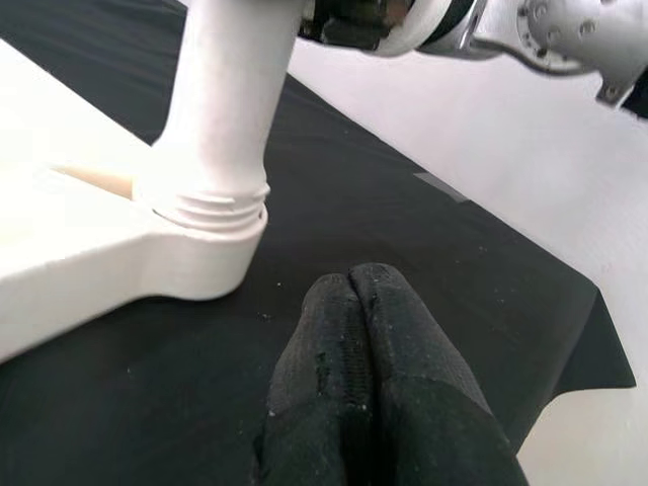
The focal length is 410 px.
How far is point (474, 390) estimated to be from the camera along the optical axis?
61mm

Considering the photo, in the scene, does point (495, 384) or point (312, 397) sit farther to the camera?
point (495, 384)

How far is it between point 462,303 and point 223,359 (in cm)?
21.4

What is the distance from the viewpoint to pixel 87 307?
185 mm

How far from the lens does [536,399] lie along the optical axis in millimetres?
288

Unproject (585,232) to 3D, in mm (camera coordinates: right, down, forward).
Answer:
(287, -12, 454)

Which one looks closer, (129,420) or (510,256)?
(129,420)

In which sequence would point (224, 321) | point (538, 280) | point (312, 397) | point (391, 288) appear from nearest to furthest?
point (312, 397) → point (391, 288) → point (224, 321) → point (538, 280)

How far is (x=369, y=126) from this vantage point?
630mm

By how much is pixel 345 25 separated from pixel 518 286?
0.337 meters

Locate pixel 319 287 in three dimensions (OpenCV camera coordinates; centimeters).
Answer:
(-0.2, 0.9, 8.8)

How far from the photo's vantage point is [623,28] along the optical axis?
177 mm

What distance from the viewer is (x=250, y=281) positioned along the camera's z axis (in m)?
0.257

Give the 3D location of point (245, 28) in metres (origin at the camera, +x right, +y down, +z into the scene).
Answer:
(-0.032, -0.083, 0.159)

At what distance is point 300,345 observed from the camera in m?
0.070

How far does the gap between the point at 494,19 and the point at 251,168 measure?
0.136 meters

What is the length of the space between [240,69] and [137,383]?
14.2 centimetres

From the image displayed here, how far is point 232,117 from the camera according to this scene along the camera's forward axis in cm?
17.9

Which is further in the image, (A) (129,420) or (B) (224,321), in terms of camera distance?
(B) (224,321)

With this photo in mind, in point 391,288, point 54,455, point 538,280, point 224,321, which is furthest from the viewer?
point 538,280

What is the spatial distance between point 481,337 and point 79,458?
0.874 ft

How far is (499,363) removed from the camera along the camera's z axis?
0.300 metres

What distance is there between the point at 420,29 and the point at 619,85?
0.327 ft
